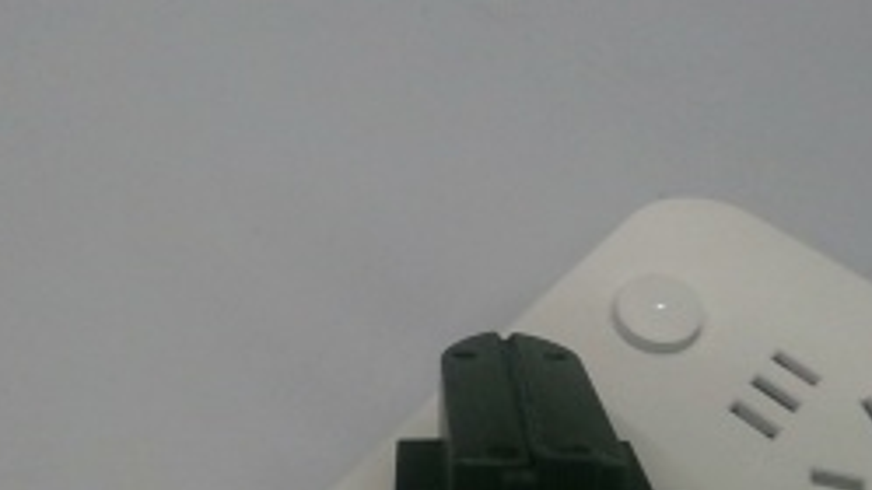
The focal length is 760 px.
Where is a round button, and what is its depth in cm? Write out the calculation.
Location: (653, 309)
Edges: (614, 315), (702, 315)
Span in the image = 702 - 614 = 88 px
Physical span: about 1.5 cm
Distance from the camera = focal length * physical span / span in the image = 760 * 1.5 / 88 = 13.0 cm
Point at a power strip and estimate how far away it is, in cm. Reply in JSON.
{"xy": [800, 397], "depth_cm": 12.3}
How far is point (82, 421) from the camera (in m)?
0.154
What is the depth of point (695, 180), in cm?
19.4
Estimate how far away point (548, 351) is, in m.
0.099
